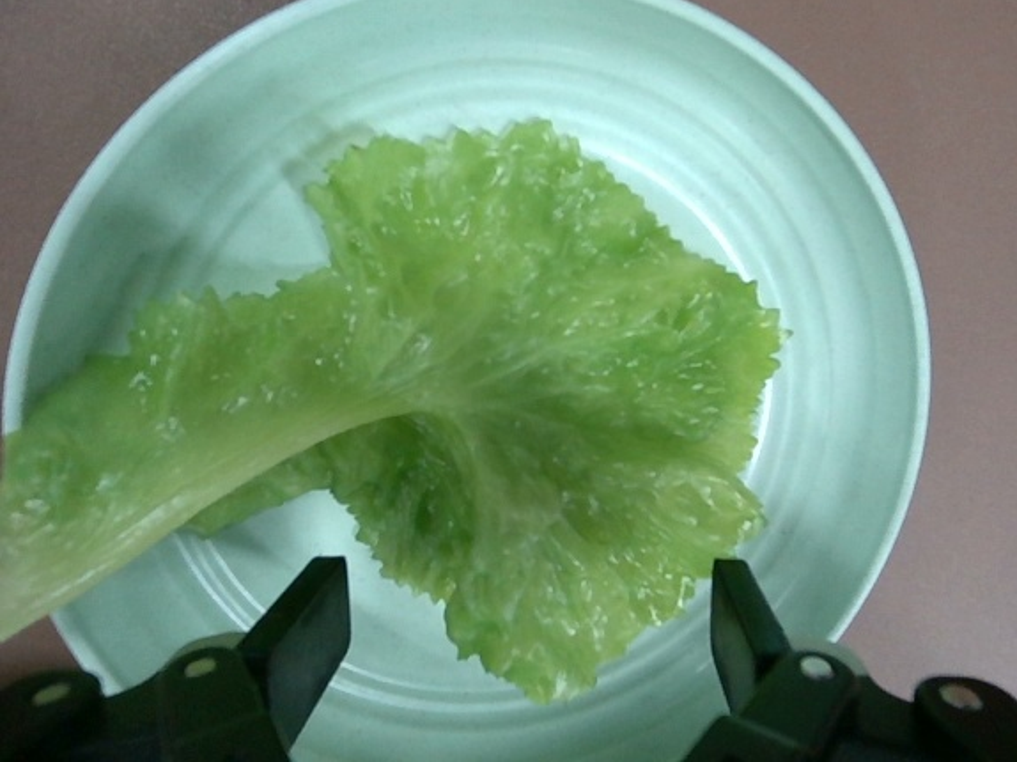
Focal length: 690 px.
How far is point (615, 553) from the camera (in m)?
0.158
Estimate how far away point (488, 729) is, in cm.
17.8
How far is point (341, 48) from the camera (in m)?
0.128
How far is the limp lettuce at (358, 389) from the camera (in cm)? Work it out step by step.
True span ~ 14.5 cm
Edges: (90, 358), (752, 436)
Apparent span = sqrt((752 - 90)**2 + (436 - 358)**2) = 667 px
Depth = focal length * true span / apparent span = 690 * 14.5 / 667 = 15.0 cm
